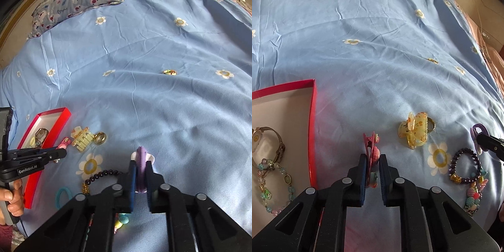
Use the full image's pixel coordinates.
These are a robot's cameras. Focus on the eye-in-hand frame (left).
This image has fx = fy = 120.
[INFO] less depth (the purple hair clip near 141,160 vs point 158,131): the purple hair clip near 141,160
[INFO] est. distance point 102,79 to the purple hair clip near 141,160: 30.7 cm
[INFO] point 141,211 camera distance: 9.5 cm
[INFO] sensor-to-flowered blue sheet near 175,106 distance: 16.2 cm
